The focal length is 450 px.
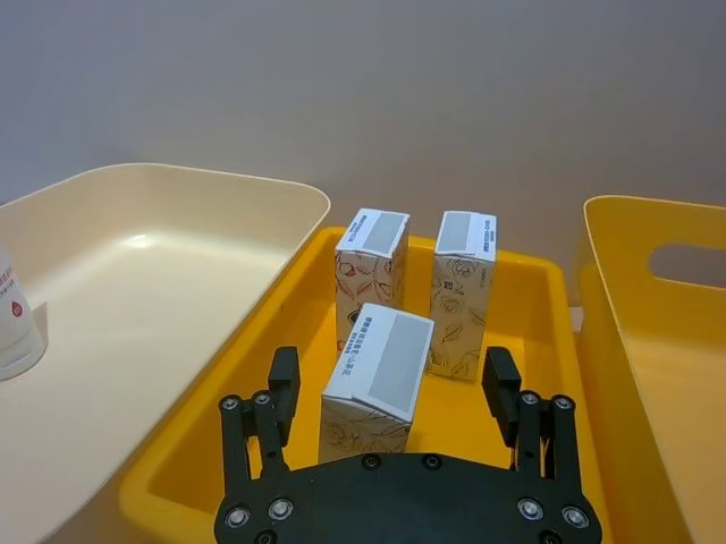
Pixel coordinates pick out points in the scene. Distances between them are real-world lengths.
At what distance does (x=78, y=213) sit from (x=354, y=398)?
14.59 inches

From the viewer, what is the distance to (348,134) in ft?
1.218

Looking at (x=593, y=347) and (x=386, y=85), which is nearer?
(x=593, y=347)

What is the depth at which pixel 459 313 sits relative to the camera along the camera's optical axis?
0.902 feet

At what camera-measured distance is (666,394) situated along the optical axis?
308mm

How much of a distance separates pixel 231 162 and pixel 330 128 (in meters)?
0.107

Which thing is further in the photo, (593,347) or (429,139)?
(429,139)

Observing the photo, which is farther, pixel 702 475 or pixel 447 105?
pixel 447 105

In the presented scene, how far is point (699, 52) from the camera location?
0.279 m

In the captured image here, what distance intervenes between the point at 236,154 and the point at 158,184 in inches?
3.64

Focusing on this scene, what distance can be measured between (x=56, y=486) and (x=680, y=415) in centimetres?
38.6

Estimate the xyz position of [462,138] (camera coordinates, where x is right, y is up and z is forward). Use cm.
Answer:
(7.6, 10.4, 34.7)

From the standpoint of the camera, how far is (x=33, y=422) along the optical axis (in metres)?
0.277

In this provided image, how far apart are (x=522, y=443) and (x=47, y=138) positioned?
0.542 m

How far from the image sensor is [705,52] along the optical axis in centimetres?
27.9

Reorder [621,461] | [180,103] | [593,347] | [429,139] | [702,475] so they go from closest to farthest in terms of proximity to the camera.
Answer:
1. [621,461]
2. [593,347]
3. [702,475]
4. [429,139]
5. [180,103]

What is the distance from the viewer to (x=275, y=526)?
106mm

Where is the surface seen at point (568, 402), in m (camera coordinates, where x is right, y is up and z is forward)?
(0.067, -0.043, 0.145)

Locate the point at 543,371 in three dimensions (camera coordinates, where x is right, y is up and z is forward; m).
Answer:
(0.107, -0.059, 0.266)

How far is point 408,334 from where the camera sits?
196 millimetres

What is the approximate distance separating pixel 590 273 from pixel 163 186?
387 mm

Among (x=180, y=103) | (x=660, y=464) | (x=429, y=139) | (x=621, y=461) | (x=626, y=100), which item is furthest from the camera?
(x=180, y=103)

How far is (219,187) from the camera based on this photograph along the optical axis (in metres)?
0.423
